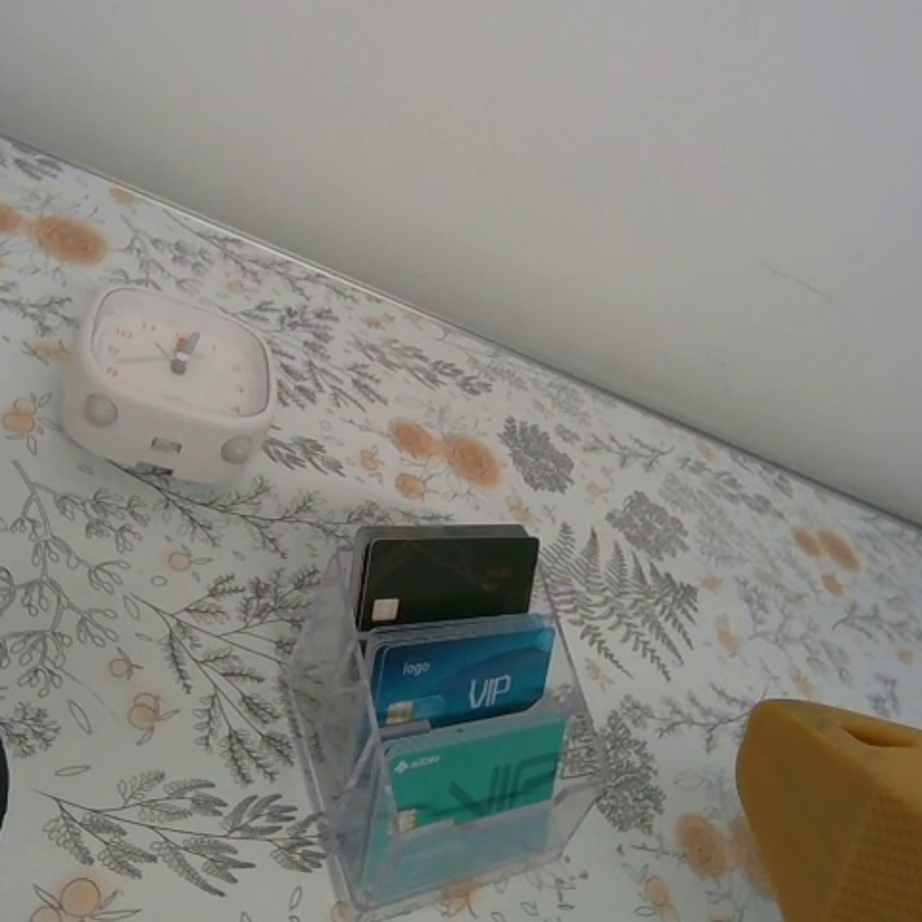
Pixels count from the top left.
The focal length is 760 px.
Query: Starting at the black card at (419, 581) in the picture, would you move down or up to reach the card holder at (392, 863)?
Result: Down.
Query: Which side of the card holder at (392, 863) are the jaws on in the picture, left or right?
Result: Left.
Query: To avoid the blue card at (440, 680), does the gripper go right or left?
Result: Left.
Query: Could you check whether the gripper is right or left of the black card at (419, 581) in this image?
Result: Left.
Query: Moving the blue card at (440, 680) toward the card holder at (392, 863): up or down, as seen in the picture?
Result: Down.
